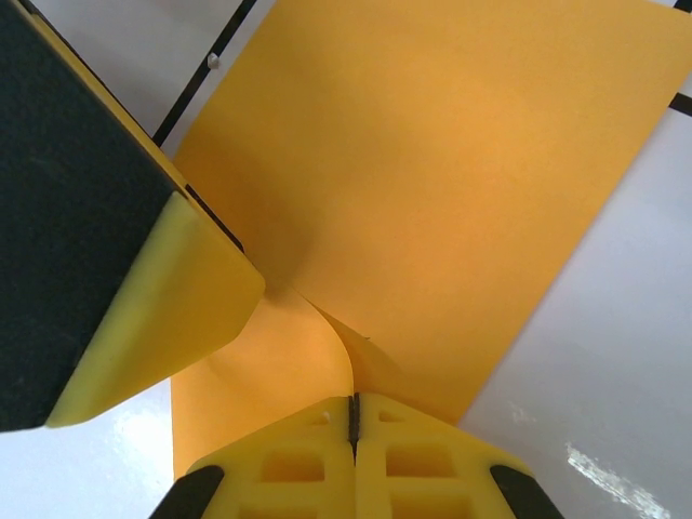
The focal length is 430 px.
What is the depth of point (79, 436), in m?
0.110
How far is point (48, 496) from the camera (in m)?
0.108
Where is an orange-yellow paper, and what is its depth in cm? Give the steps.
Location: (409, 159)
Endpoints: (260, 29), (578, 239)
Size in pixels = √((578 - 260)² + (239 - 29)²) = 381 px
True size ≈ 9.8 cm
Distance from the camera = focal length · true size / size in pixels = 430 · 9.8 / 381 = 11.1 cm
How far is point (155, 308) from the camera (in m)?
0.058
